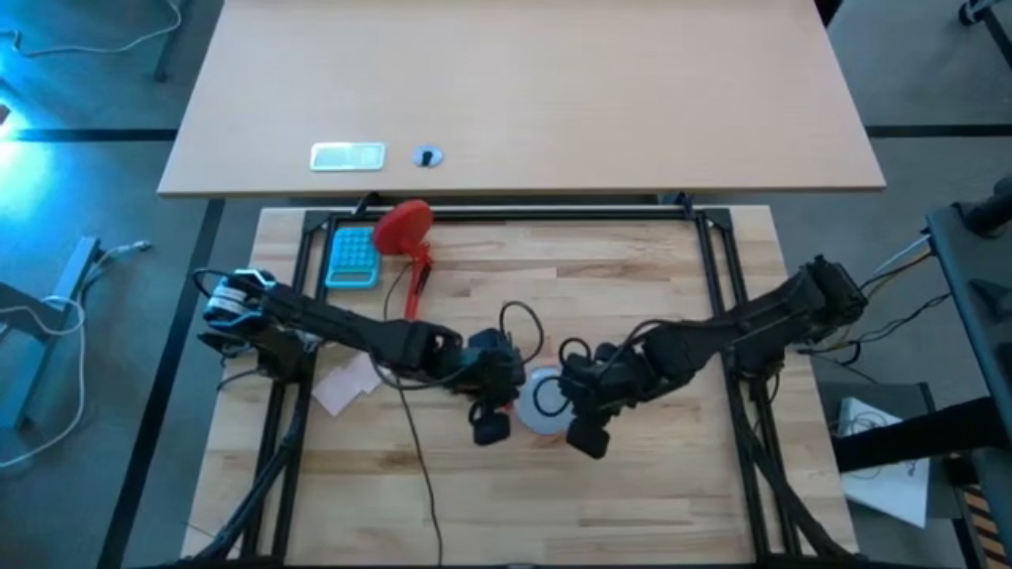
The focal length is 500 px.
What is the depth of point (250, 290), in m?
0.689
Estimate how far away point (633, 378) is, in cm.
65.9
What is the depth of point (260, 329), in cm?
67.0
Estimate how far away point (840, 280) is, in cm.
67.1
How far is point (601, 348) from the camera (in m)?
0.826
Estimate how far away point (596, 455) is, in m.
0.728
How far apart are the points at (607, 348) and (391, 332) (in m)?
0.354
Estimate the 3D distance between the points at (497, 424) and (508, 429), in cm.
2.0
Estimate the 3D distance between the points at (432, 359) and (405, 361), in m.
0.059
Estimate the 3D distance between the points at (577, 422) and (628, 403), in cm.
7.8
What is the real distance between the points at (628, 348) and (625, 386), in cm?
5.2
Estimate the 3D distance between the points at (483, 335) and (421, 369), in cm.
18.0
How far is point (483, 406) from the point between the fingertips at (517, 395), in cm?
10.1
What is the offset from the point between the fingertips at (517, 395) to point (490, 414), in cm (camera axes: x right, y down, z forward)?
-4.3, 0.5, -10.7
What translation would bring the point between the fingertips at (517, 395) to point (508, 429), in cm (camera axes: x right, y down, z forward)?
-1.7, 2.6, -11.2
